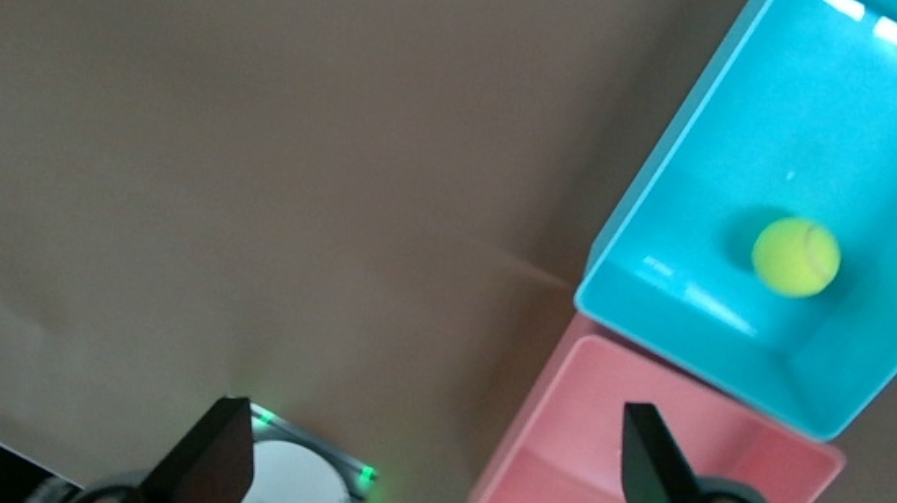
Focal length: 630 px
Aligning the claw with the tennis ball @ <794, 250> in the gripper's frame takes 27 centimeters right and 3 centimeters down.
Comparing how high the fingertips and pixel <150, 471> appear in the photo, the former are higher.
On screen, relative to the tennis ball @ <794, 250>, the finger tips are lower.
